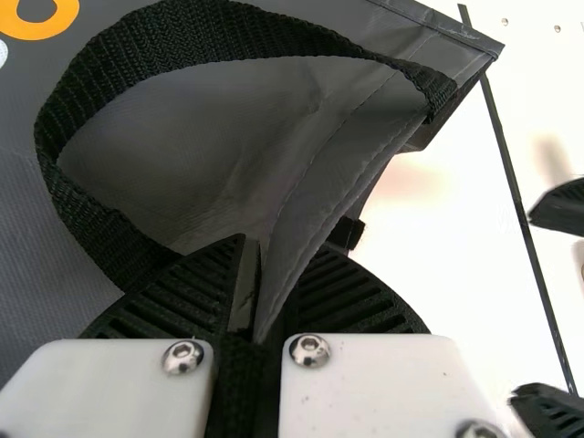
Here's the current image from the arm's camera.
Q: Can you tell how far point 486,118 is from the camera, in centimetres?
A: Somewhere near 48.3 cm.
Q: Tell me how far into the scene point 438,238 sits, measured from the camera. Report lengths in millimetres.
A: Approximately 408 mm.
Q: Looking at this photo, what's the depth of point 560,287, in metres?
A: 0.468 m.
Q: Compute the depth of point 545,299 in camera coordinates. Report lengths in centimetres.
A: I'd say 45.3 cm.
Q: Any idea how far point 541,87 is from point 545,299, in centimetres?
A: Approximately 32.6 cm.
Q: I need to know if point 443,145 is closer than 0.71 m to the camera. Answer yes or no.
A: yes
